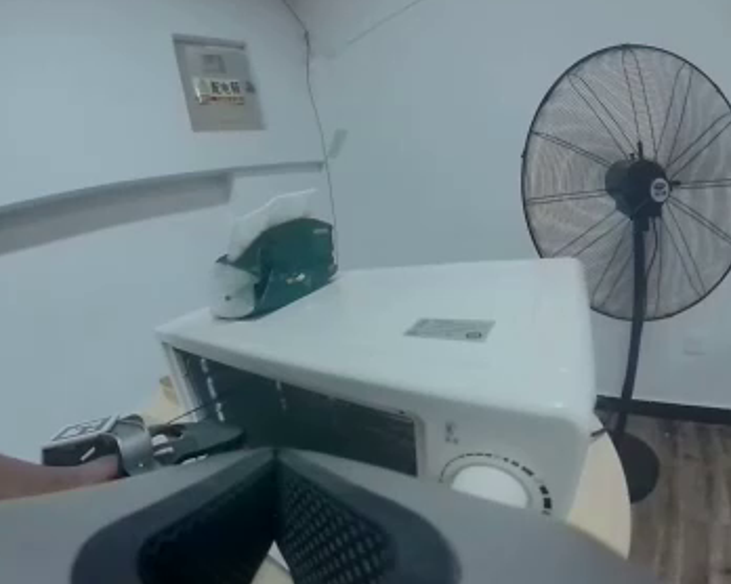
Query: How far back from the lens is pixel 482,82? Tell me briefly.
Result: Around 1.34 metres.
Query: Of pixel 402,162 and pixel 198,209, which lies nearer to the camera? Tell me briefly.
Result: It looks like pixel 198,209 is nearer.
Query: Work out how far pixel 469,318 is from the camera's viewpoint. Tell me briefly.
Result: It's 0.21 metres away.
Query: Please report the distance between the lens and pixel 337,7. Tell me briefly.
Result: Estimated at 1.56 metres.
